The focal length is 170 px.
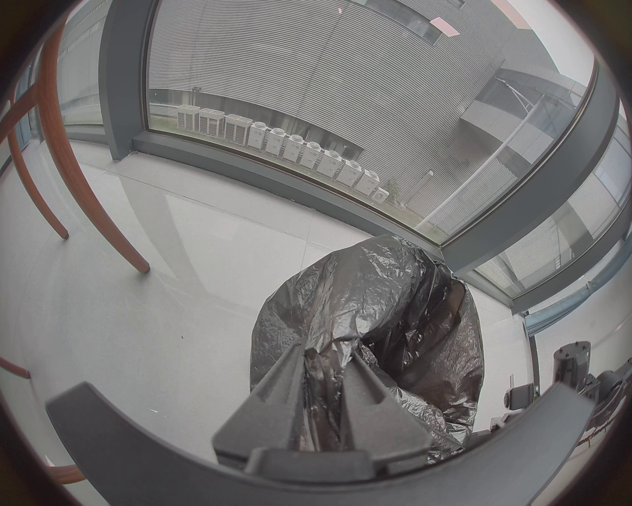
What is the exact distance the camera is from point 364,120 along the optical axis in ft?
1.347

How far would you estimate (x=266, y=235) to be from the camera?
1.478 feet

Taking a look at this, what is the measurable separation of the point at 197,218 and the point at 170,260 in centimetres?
13.4

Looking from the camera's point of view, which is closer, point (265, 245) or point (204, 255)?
point (204, 255)

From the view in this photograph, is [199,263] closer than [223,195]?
Yes

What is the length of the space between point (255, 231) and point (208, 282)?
0.592 ft

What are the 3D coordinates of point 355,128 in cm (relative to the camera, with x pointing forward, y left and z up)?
(43.6, -11.3, 37.2)

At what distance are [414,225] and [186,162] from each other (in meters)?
0.943

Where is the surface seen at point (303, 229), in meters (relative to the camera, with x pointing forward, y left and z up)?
(0.514, 0.041, 0.072)

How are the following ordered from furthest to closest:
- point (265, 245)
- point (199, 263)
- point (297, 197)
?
point (297, 197)
point (265, 245)
point (199, 263)

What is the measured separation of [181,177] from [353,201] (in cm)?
62.4

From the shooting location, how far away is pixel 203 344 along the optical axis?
26.3cm

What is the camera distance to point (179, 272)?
30.8 cm

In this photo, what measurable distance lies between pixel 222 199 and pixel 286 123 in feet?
1.002

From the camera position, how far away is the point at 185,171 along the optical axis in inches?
17.76

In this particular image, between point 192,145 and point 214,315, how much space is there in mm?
579

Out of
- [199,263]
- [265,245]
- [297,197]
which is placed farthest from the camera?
[297,197]

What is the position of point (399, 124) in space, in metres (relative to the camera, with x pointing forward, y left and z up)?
(0.394, -0.239, 0.374)

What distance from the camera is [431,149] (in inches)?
16.82

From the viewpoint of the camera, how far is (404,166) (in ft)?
1.637

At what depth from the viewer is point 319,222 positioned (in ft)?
1.839

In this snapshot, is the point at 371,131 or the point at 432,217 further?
the point at 432,217

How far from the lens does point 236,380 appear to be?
0.255m
